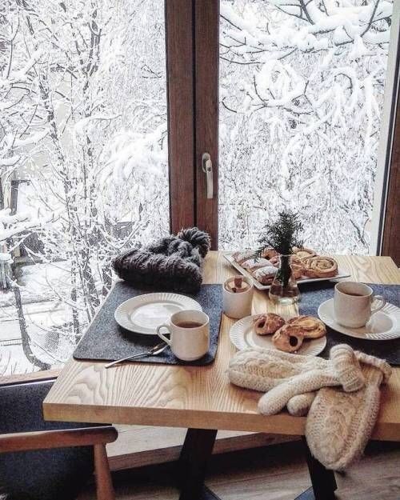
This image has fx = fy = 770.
So how far away from us is the knitted wool mitten at [294, 376] in this picture in m? Digits only.
Answer:
1.46
Quick one: depth of the surface at [350, 245] in m? Digits only.
Answer:
2.45
What's the distance from my viewpoint to the gray felt placemat at [131, 342] in m? Digits only.
Answer:
1.61
Which one is more in the foreground, the plate of pastries at [298, 265] or the white saucer at [266, 342]?
Answer:
white saucer
